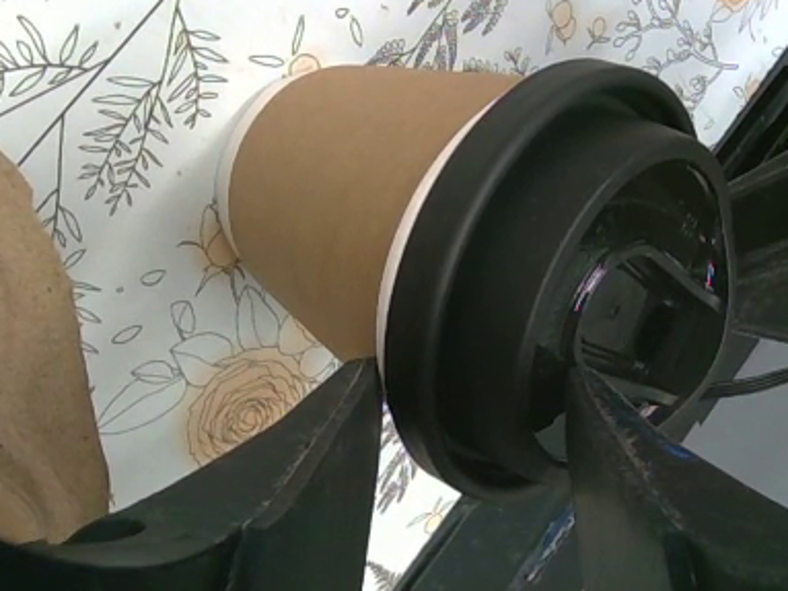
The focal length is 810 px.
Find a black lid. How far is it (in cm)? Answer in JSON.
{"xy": [564, 246], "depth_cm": 12.9}
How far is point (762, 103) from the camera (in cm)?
37.8
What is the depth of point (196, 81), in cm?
19.2
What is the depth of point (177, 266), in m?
0.203
